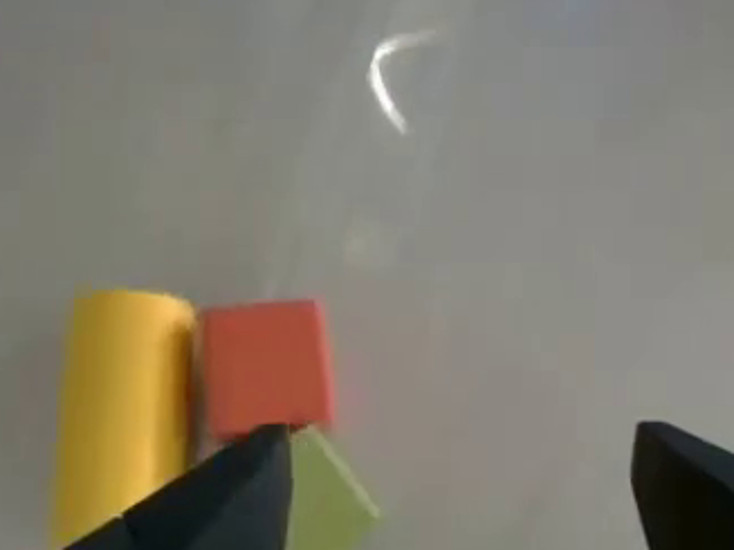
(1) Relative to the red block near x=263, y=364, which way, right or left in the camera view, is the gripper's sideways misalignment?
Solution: right
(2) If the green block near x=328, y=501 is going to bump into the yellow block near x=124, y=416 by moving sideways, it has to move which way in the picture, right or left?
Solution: left
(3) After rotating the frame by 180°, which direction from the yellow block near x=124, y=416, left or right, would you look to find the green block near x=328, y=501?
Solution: left
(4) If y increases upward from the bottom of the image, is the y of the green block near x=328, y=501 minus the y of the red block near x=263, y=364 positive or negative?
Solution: negative
